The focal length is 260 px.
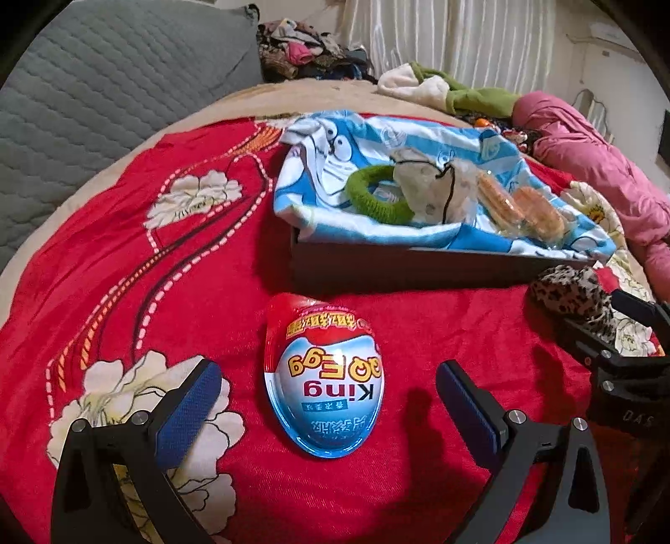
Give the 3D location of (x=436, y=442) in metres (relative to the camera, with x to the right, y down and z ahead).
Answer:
(0.049, 0.072, 0.096)

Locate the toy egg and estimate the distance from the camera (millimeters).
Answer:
[324,376], 86 millimeters

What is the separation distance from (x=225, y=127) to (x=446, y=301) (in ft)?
1.518

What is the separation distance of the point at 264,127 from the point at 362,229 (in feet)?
1.077

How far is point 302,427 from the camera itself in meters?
0.086

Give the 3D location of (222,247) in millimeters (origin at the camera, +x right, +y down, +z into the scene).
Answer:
(-77, -28, 173)

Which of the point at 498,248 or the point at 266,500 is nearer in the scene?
the point at 266,500

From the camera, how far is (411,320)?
146 millimetres

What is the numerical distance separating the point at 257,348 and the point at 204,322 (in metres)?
0.035

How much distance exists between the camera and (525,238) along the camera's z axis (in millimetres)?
212

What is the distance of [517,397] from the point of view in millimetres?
107

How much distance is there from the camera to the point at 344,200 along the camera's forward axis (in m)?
0.226

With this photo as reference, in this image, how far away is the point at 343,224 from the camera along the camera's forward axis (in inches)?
5.07

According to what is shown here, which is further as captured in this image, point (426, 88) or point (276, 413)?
point (426, 88)

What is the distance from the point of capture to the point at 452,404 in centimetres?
9.0

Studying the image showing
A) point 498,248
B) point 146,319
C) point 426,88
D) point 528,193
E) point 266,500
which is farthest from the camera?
point 426,88

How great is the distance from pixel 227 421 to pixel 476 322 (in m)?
0.151

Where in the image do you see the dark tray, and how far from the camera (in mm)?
[418,268], 150 mm

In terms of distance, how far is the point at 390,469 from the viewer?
0.088 meters
